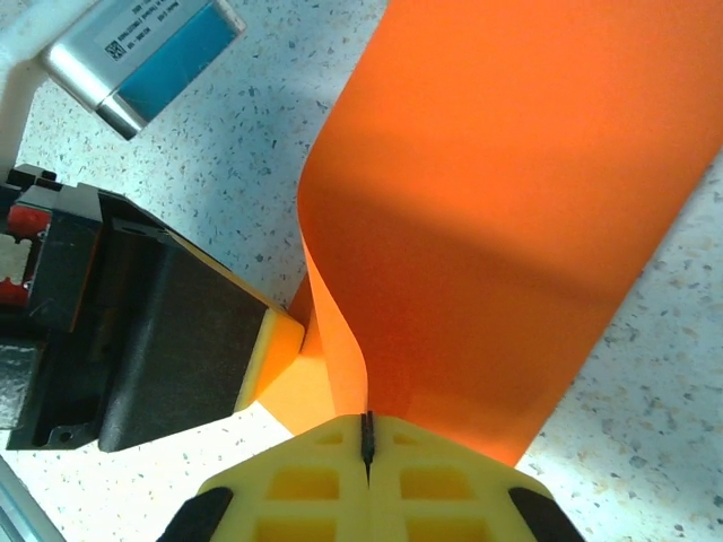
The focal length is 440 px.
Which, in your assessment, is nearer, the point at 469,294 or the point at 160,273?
the point at 160,273

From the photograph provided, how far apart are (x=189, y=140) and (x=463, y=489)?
0.20m

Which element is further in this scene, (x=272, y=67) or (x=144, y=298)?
(x=272, y=67)

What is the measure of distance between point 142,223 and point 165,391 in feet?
0.17

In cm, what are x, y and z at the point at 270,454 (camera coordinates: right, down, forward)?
(-1.5, 2.9, 7.2)

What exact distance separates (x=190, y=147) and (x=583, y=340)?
0.616 feet

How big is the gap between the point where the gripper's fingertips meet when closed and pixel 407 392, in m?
0.06

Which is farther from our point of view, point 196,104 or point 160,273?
point 196,104

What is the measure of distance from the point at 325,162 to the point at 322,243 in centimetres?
3.2

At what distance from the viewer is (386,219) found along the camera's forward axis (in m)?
0.16

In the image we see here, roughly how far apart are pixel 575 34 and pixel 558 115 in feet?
0.08

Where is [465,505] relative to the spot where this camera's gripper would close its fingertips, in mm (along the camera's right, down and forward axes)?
(12, -5, -36)

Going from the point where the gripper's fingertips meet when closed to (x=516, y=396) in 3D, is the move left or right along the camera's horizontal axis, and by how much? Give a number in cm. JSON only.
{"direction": "right", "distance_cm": 4.4}

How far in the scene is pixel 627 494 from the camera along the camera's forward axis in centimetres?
11.7

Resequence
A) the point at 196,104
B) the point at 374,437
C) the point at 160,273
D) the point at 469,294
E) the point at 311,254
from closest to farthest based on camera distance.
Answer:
the point at 374,437, the point at 160,273, the point at 469,294, the point at 311,254, the point at 196,104

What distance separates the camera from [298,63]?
183mm

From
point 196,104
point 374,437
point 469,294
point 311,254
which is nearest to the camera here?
point 374,437

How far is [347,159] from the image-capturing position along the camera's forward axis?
166 mm

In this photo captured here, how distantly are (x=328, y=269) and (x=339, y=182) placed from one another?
1.31 inches

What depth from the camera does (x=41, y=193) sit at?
0.10 metres

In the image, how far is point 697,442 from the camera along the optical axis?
0.11m

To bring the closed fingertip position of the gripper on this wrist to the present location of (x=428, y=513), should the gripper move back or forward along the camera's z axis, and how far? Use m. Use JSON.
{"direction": "back", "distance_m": 0.037}

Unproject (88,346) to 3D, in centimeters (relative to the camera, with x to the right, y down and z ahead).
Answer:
(-7.0, 1.8, 11.2)

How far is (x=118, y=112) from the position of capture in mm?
101

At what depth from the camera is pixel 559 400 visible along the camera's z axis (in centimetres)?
12.7

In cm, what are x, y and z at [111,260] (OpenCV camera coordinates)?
(-6.3, -0.4, 11.0)

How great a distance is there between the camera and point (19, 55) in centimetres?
9.2
